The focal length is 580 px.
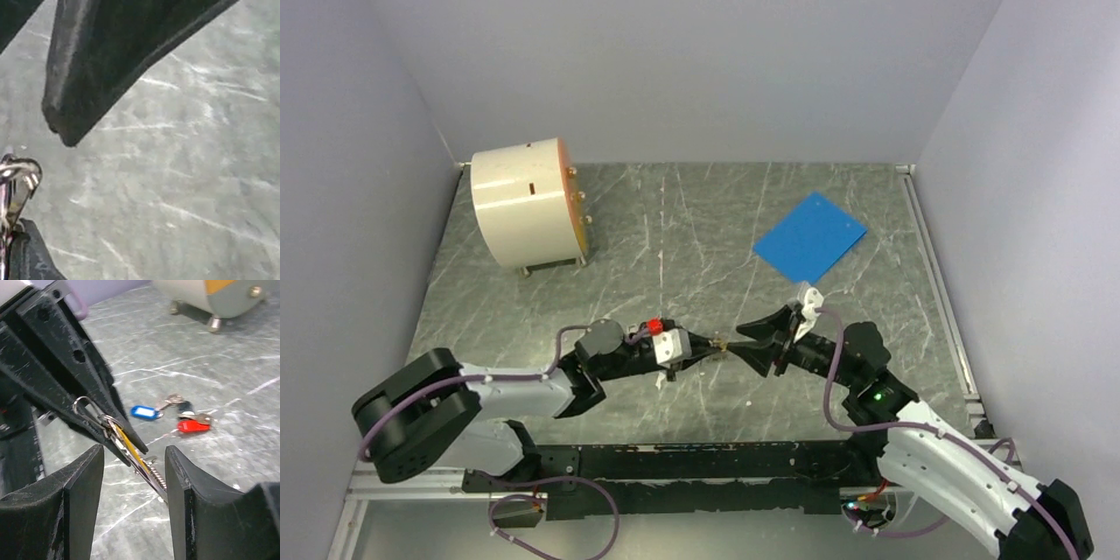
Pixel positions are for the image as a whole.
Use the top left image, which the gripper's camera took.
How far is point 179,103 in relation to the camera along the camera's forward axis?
0.386m

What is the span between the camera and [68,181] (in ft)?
1.142

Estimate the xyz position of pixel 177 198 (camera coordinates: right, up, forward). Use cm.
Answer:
(2.0, -3.3, 33.8)

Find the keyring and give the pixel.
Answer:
(2,186)

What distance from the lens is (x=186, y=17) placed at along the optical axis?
14.5 centimetres

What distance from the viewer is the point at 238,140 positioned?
0.364 m

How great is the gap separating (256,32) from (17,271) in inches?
14.02

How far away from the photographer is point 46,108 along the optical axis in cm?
12.1

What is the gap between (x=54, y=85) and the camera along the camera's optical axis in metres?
0.119

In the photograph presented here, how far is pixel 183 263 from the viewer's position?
311 mm

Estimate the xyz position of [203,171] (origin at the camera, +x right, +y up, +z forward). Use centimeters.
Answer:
(3.5, -1.9, 35.0)

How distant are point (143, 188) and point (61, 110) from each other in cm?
22.8

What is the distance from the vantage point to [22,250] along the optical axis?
0.112m

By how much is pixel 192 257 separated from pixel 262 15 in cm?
20.6

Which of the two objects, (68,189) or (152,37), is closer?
(152,37)

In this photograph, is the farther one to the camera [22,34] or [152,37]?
[22,34]

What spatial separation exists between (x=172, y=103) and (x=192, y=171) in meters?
0.056
